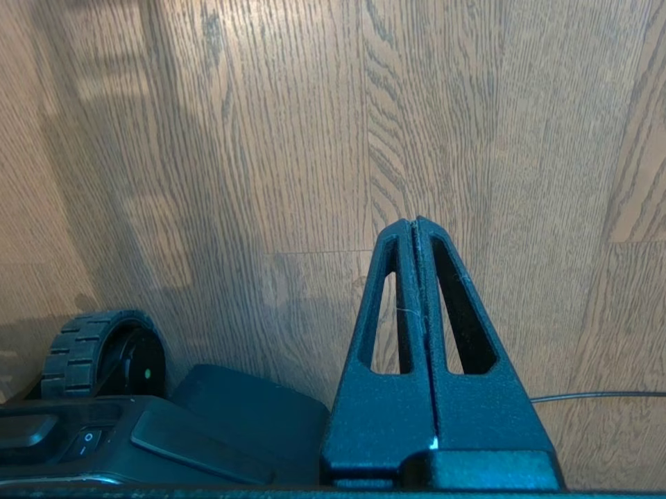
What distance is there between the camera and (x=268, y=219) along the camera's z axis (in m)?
0.492

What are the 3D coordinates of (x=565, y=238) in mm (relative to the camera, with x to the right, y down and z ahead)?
(251, -11, 458)

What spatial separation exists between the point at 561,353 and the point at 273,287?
1.183ft

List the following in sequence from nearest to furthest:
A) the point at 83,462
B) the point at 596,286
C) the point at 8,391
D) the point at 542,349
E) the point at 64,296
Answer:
the point at 83,462 < the point at 596,286 < the point at 542,349 < the point at 64,296 < the point at 8,391

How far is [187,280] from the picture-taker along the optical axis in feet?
1.771

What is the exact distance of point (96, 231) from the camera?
0.521m

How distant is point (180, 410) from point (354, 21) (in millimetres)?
371

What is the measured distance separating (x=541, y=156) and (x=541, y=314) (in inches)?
7.51

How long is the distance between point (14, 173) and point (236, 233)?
0.768 ft

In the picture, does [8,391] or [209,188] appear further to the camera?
[8,391]

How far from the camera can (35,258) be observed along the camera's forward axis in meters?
0.546

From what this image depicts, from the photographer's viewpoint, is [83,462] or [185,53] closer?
[83,462]

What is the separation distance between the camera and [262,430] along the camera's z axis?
18.76 inches

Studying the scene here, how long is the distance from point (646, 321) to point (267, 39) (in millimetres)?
520

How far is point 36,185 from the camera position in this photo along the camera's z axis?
0.502m

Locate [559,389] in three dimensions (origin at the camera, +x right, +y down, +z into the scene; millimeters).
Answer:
(296, 183, 553)

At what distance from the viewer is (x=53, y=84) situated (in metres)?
0.450

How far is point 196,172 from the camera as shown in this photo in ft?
1.567

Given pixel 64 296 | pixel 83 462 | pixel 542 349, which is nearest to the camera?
pixel 83 462

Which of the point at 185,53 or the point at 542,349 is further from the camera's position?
the point at 542,349

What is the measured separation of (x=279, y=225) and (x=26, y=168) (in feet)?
0.873

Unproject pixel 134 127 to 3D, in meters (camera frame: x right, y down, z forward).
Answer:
(-0.195, -0.121, 0.462)

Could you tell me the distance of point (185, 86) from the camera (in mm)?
438
